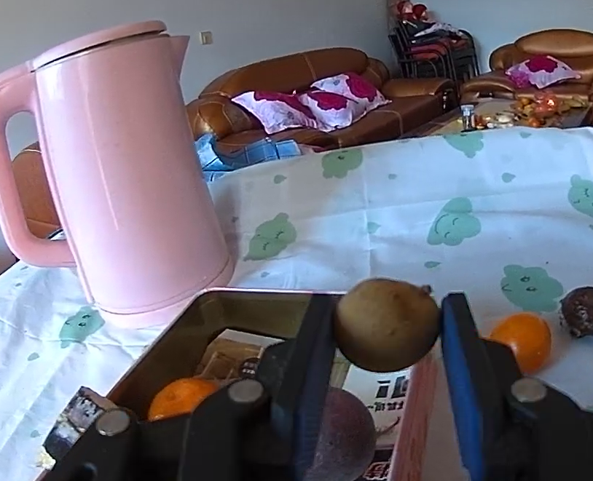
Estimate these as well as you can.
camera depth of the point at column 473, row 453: 69 mm
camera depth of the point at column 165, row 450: 74 mm
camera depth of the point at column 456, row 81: 3675 mm
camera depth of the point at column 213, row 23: 2758 mm
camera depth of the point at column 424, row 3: 4022 mm
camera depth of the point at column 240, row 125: 2465 mm
